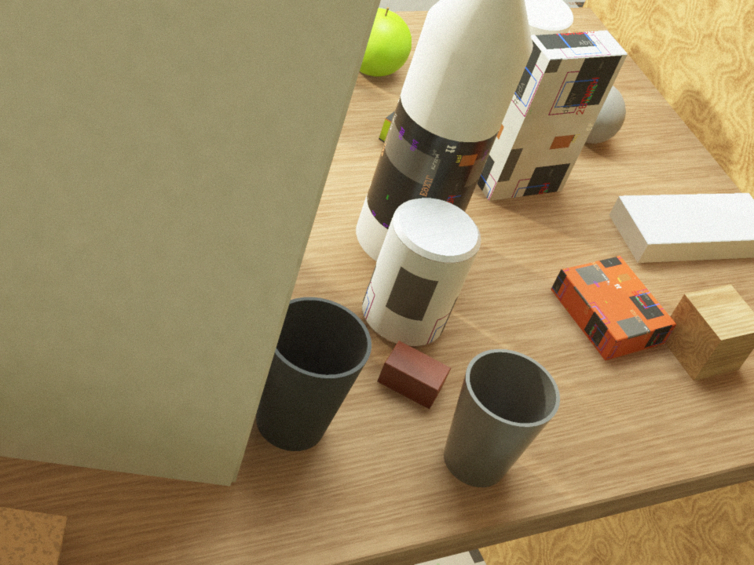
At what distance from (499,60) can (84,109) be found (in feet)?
1.293

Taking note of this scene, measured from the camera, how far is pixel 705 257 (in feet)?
4.016

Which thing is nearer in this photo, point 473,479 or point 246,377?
point 246,377

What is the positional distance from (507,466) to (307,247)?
28.3cm

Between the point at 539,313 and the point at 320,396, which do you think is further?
the point at 539,313

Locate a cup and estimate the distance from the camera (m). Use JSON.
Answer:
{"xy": [507, 396], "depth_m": 0.957}

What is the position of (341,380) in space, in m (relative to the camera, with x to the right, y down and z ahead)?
(-0.025, 0.069, 0.865)

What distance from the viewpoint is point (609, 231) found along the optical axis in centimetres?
122.0

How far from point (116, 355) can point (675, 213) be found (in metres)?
0.644

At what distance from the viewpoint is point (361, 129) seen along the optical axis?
4.043 feet

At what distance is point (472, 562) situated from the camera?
191.2 cm

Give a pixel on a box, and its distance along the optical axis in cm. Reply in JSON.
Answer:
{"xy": [551, 113], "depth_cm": 114.4}

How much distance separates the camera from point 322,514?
0.900 m

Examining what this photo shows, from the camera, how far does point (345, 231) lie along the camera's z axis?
112.1cm

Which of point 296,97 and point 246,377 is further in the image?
point 246,377

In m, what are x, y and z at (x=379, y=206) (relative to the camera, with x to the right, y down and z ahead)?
(0.002, -0.066, 1.071)

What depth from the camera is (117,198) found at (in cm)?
69.7

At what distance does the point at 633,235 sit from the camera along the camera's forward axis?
1.200m

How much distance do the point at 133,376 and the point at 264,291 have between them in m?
0.120
